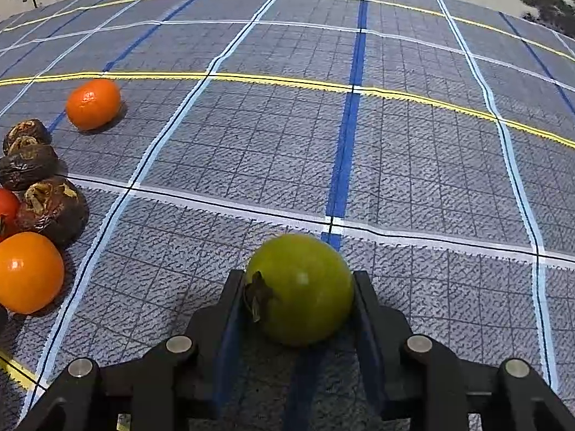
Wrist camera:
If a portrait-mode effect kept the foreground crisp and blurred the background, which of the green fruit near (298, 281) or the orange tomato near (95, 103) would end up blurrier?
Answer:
The orange tomato
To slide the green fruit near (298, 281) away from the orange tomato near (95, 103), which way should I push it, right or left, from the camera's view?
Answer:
Right
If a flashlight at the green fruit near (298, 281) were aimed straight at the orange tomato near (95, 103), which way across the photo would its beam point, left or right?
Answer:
Left
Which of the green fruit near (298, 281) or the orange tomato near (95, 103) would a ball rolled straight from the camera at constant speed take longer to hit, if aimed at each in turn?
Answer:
The orange tomato
